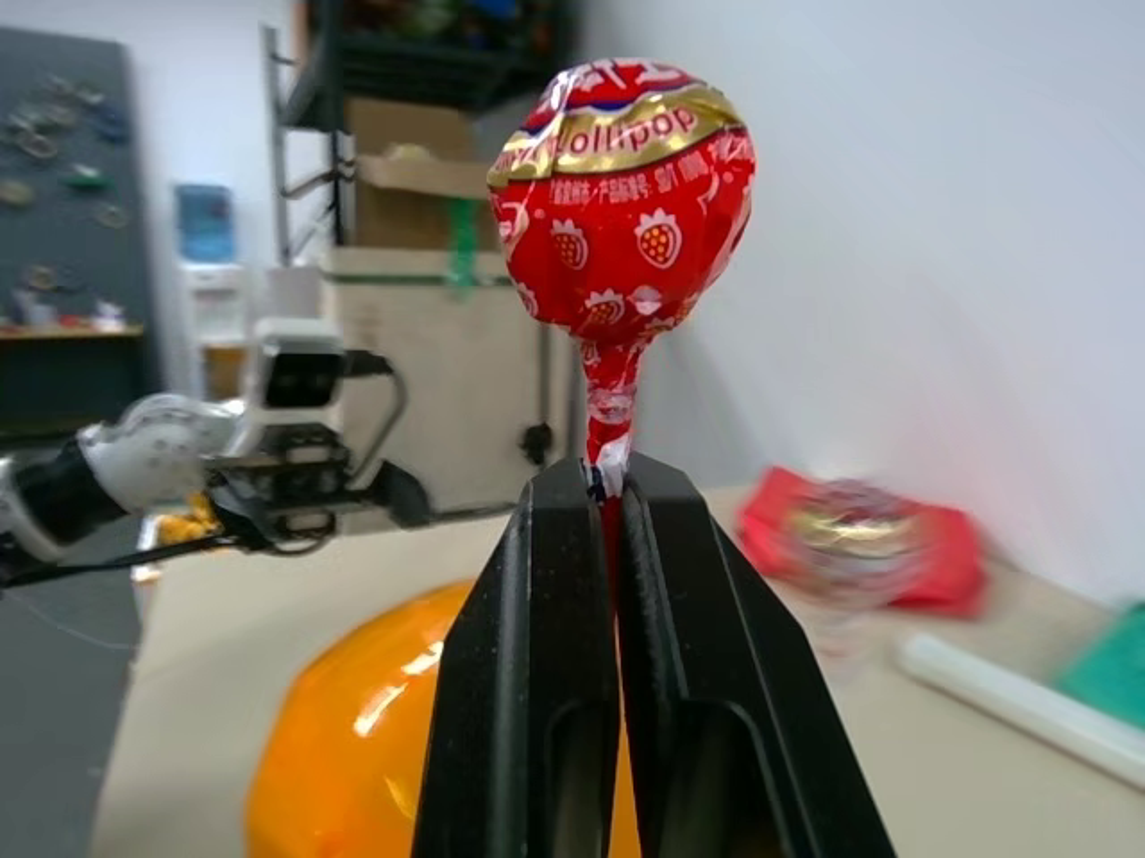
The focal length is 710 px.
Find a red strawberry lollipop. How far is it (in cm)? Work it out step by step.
Pixel: (621, 195)
Opposite edges: (495, 216), (691, 308)
Size in the image = √((691 - 495)² + (308 - 216)²) = 217 px
True size ≈ 2.8 cm
Distance = focal length × true size / size in the image = 710 × 2.8 / 217 = 9.2 cm
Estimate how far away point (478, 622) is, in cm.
6.6
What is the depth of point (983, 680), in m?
0.444
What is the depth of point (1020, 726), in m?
0.429
